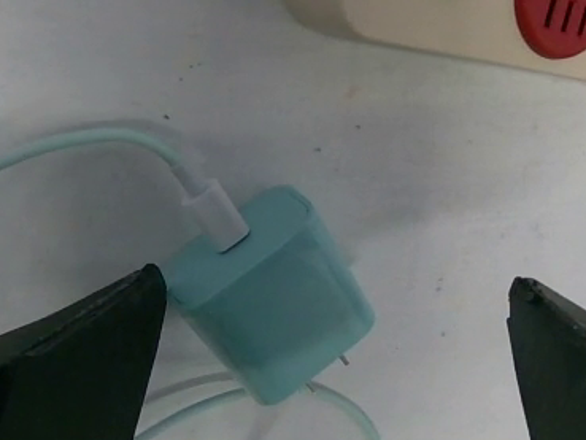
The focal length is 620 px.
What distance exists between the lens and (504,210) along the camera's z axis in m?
0.213

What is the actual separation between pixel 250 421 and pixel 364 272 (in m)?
0.061

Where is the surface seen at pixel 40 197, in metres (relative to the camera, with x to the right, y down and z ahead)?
(-0.058, -0.005, 0.152)

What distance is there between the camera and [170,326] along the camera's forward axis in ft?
0.586

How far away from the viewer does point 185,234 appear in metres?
0.169

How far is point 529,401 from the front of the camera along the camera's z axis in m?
0.125

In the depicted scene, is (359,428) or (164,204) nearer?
(164,204)

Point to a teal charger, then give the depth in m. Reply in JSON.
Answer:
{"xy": [272, 297], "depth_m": 0.155}

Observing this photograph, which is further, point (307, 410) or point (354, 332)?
point (307, 410)

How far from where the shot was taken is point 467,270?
0.217 m

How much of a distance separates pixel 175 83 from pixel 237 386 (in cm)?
9.5

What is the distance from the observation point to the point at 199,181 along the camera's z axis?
162 millimetres

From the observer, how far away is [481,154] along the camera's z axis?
0.200 meters

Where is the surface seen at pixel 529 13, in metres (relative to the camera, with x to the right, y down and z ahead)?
(0.059, -0.052, 0.149)

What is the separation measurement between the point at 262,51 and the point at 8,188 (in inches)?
2.67

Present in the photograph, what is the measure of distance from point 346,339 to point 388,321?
0.046m

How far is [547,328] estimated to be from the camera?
0.114 m

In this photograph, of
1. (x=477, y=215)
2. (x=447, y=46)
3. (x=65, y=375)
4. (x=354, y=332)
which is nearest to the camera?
(x=65, y=375)
